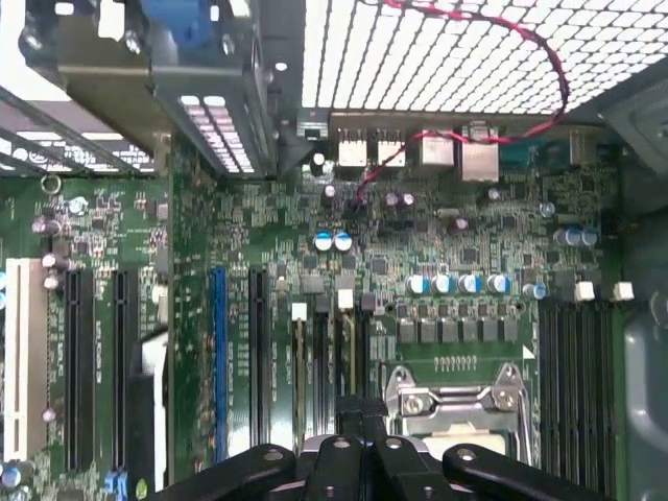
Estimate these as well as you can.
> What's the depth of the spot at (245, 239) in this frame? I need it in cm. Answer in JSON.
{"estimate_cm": 19.9}
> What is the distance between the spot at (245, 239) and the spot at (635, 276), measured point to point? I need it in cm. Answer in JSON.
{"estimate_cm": 19.7}
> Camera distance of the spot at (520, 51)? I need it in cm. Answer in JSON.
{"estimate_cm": 12.1}
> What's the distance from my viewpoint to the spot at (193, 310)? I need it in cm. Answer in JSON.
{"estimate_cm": 14.8}
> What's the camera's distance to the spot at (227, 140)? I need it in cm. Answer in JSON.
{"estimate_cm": 13.9}
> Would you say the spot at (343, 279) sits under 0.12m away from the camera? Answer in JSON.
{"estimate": false}
